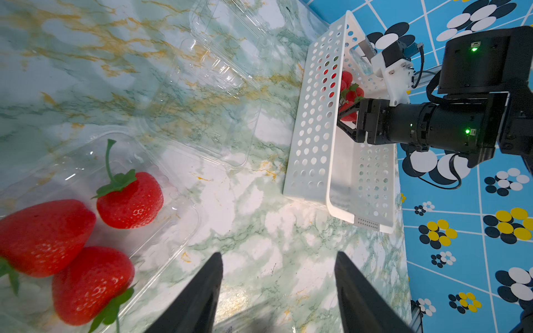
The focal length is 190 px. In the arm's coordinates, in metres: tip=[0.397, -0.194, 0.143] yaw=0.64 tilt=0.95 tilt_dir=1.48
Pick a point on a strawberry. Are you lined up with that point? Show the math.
Strawberry: pixel (130, 199)
Going straight down, the gripper lands at: (189, 229)
Offset right in the image ≈ -0.054 m
Offset up in the image ≈ 0.029 m
Image right, in the arm's axes = (cos(yaw), sin(yaw)) = (cos(0.64), sin(0.64)) = (0.802, 0.597)
Image up, in the arm's axes = (-sin(yaw), cos(yaw)) = (-0.597, 0.802)
Move = offset right · image right + offset up · image up = -0.054 · (0.802, 0.597) + 0.029 · (-0.597, 0.802) = (-0.061, -0.009) m
Target = tip + move = (0.397, -0.194) + (-0.061, -0.009) = (0.336, -0.203) m
Length of the move = √((-0.061)² + (-0.009)²) = 0.062 m
Lined up (within 0.02 m)? 0.062 ≥ 0.02, so no
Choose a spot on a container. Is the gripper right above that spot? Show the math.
Container: pixel (69, 177)
Going straight down, the gripper lands at: (189, 229)
Offset right in the image ≈ -0.088 m
Offset up in the image ≈ 0.044 m
Image right, in the arm's axes = (cos(yaw), sin(yaw)) = (cos(0.64), sin(0.64)) = (0.802, 0.597)
Image up, in the arm's axes = (-sin(yaw), cos(yaw)) = (-0.597, 0.802)
Move = offset right · image right + offset up · image up = -0.088 · (0.802, 0.597) + 0.044 · (-0.597, 0.802) = (-0.097, -0.017) m
Target = tip + move = (0.397, -0.194) + (-0.097, -0.017) = (0.300, -0.211) m
Length of the move = √((-0.097)² + (-0.017)²) = 0.098 m
Lined up (within 0.02 m)? 0.098 ≥ 0.02, so no
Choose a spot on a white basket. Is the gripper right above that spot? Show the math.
White basket: pixel (345, 181)
Going straight down, the gripper lands at: (189, 229)
Offset right in the image ≈ 0.298 m
Offset up in the image ≈ 0.056 m
Image right, in the arm's axes = (cos(yaw), sin(yaw)) = (cos(0.64), sin(0.64)) = (0.802, 0.597)
Image up, in the arm's axes = (-sin(yaw), cos(yaw)) = (-0.597, 0.802)
Move = offset right · image right + offset up · image up = 0.298 · (0.802, 0.597) + 0.056 · (-0.597, 0.802) = (0.206, 0.223) m
Target = tip + move = (0.397, -0.194) + (0.206, 0.223) = (0.603, 0.029) m
Length of the move = √(0.206² + 0.223²) = 0.304 m
Lined up (within 0.02 m)? 0.304 ≥ 0.02, so no
